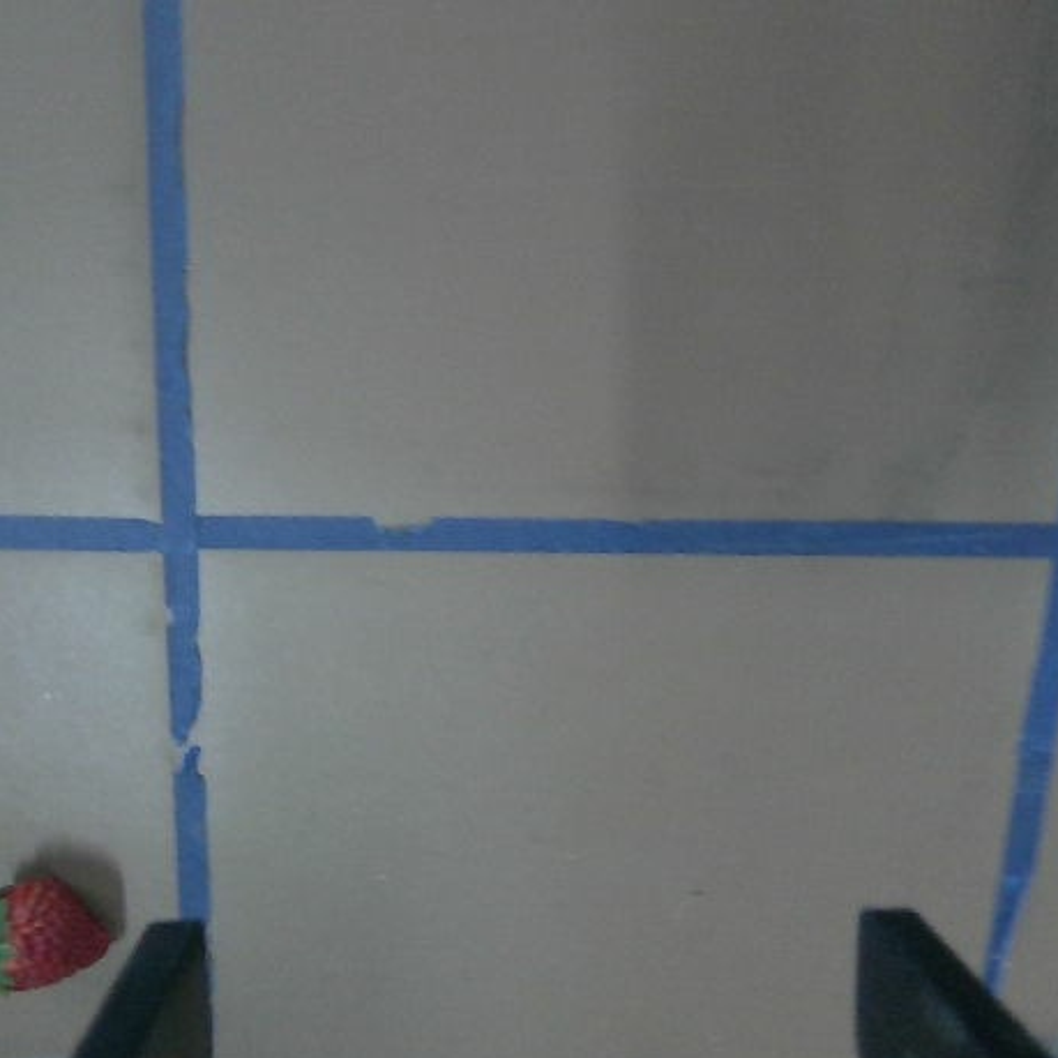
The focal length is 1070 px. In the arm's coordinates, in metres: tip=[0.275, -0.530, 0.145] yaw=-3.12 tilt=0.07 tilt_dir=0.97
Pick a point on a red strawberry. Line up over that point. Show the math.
Red strawberry: at (33, 934)
Spot straight below the gripper: (512, 680)
Offset right in the picture ≈ -0.137 m
Offset up in the picture ≈ -0.069 m
Picture right, in the arm's axes = (cos(yaw), sin(yaw)) = (cos(-3.12), sin(-3.12)) = (-1.000, -0.022)
Picture up, in the arm's axes = (-sin(yaw), cos(yaw)) = (0.022, -1.000)
Move = offset right × picture right + offset up × picture up = -0.137 × (-1.000, -0.022) + (-0.069) × (0.022, -1.000) = (0.135, 0.072) m
Goal = tip + move = (0.275, -0.530) + (0.135, 0.072) = (0.410, -0.458) m
Distance to move = √(0.135² + 0.072²) = 0.153 m
Lined up before moving (within 0.02 m)? 0.153 ≥ 0.02, so no
